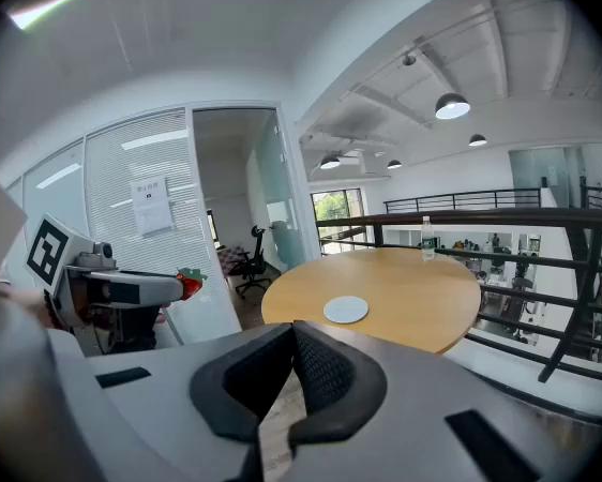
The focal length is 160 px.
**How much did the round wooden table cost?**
I can't tell the table's price from a photo.

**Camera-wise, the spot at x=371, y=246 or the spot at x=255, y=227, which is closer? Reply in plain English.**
It's the spot at x=371, y=246.

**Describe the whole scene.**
A gripper with dark textured fingers points toward a round wooden table in a bright indoor space with white walls and hanging lamps. To the left are glass partitions and an open doorway showing a black office chair, along with another device carrying a black and white square marker. To the right, a dark railing overlooks a lower floor.

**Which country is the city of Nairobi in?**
Kenya

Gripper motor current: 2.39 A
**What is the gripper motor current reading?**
2.39 A

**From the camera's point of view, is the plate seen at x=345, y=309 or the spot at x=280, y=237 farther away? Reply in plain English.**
The spot at x=280, y=237 is deeper.

